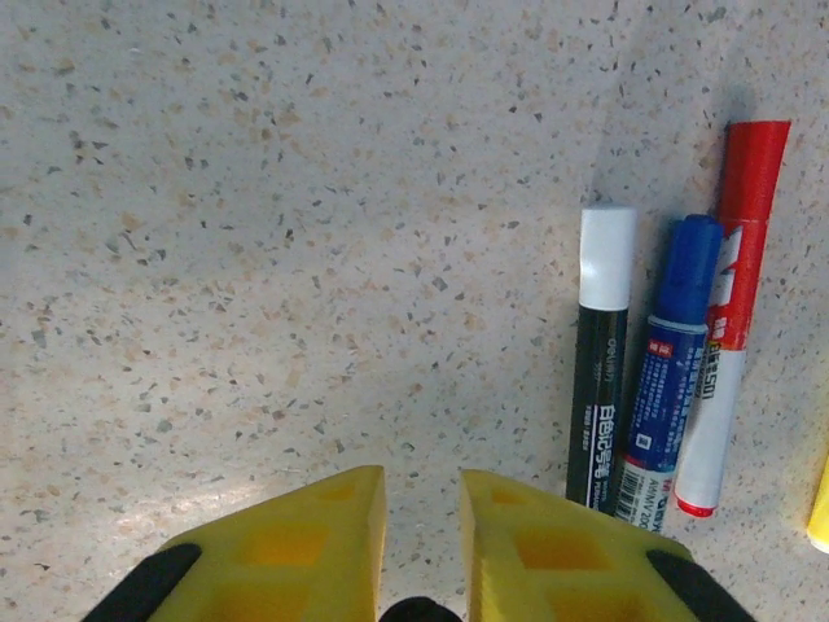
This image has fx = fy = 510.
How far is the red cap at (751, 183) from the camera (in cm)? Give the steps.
Real span ≈ 3.0 cm
Endpoints: (747, 220), (760, 122)
Span in pixels = √((760 − 747)² + (220 − 122)²) = 99 px
Distance = focal length × real span ÷ span in pixels = 510 × 3.0 ÷ 99 = 15.5 cm
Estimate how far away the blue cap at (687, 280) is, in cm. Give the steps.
Real span ≈ 3.4 cm
Endpoints: (678, 321), (702, 215)
Span in pixels = √((702 − 678)² + (321 − 215)²) = 109 px
Distance = focal length × real span ÷ span in pixels = 510 × 3.4 ÷ 109 = 15.9 cm
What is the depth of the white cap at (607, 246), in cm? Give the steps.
Real span ≈ 3.1 cm
Endpoints: (603, 310), (610, 205)
Span in pixels = √((610 − 603)² + (310 − 205)²) = 105 px
Distance = focal length × real span ÷ span in pixels = 510 × 3.1 ÷ 105 = 15.1 cm
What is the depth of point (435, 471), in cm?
16.3
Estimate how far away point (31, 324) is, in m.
0.12
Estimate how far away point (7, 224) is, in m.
0.11
